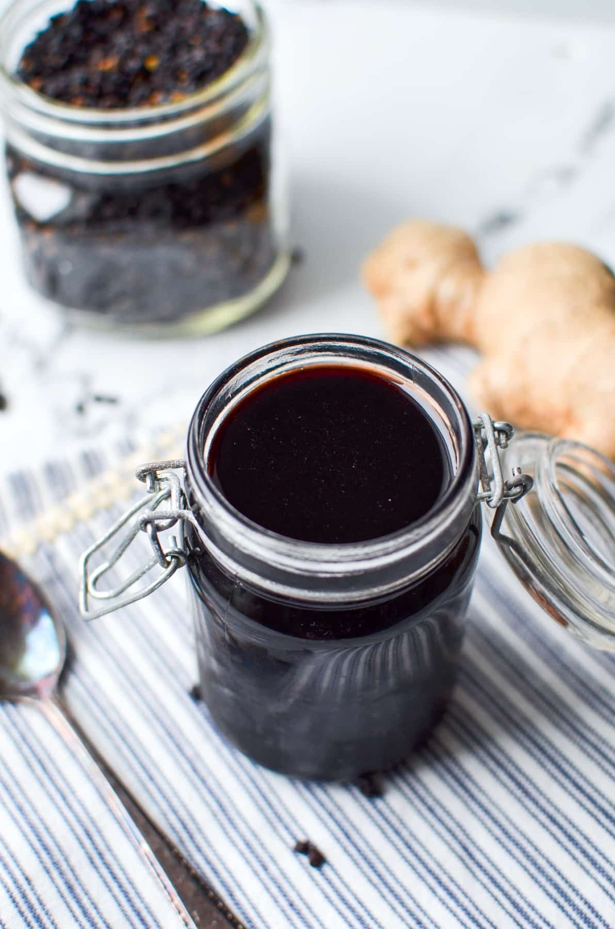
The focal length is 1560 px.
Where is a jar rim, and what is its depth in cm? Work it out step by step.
Location: (320, 557)
Edges: (189, 431), (453, 545)
Size in pixels = sqrt((453 - 189)^2 + (545 - 431)^2) = 288 px
Physical size ≈ 6.5 cm
Depth = focal length * physical size / size in pixels = 1560 * 6.5 / 288 = 35.2 cm
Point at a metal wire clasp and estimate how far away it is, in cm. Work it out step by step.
Location: (149, 525)
Edges: (94, 618), (183, 462)
Size in pixels = sqrt((183 - 94)^2 + (618 - 462)^2) = 180 px
Physical size ≈ 4.3 cm
Depth = focal length * physical size / size in pixels = 1560 * 4.3 / 180 = 37.3 cm
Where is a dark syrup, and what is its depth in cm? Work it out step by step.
Location: (337, 646)
Edges: (326, 778), (335, 368)
Size in pixels = sqrt((335 - 326)^2 + (778 - 368)^2) = 410 px
Physical size ≈ 10.0 cm
Depth = focal length * physical size / size in pixels = 1560 * 10.0 / 410 = 38.0 cm
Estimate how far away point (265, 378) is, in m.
0.39
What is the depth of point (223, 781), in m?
0.44
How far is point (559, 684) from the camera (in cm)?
45.1
